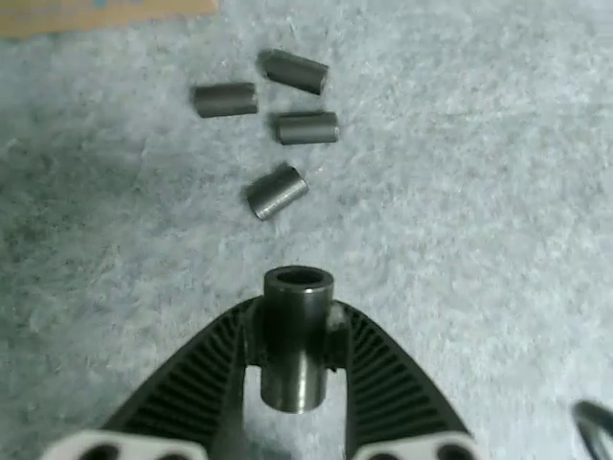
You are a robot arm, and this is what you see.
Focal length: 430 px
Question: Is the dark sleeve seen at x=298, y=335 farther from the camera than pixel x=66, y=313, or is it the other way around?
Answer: pixel x=66, y=313

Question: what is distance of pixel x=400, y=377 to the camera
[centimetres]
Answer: 9.4 centimetres

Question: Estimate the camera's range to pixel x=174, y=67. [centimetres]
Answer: 26.3 centimetres

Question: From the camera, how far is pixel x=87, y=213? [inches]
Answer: 10.3 inches

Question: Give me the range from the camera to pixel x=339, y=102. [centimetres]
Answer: 26.4 centimetres

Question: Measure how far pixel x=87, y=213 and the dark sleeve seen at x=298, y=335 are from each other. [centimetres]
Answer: 20.4 centimetres

